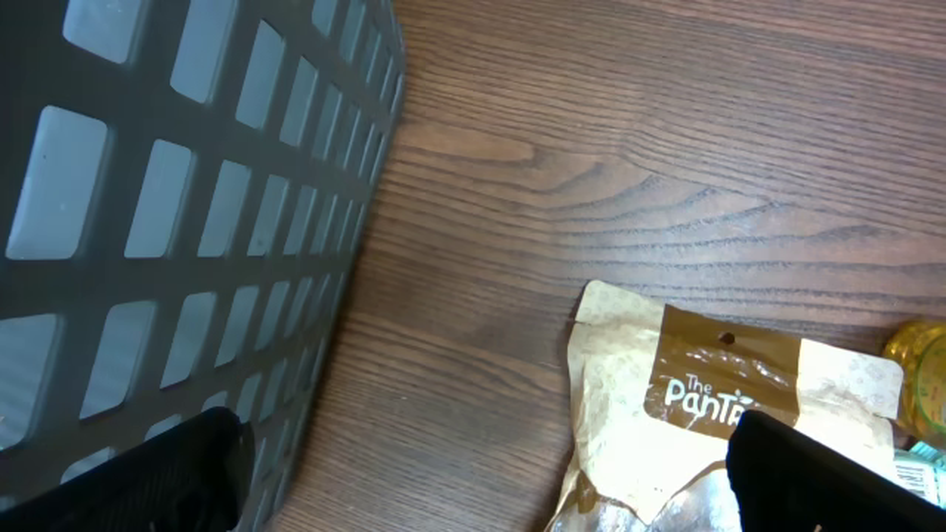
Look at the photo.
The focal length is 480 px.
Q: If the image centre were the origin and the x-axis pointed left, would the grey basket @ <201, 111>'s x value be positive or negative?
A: positive
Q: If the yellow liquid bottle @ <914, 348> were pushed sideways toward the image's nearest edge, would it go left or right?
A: right
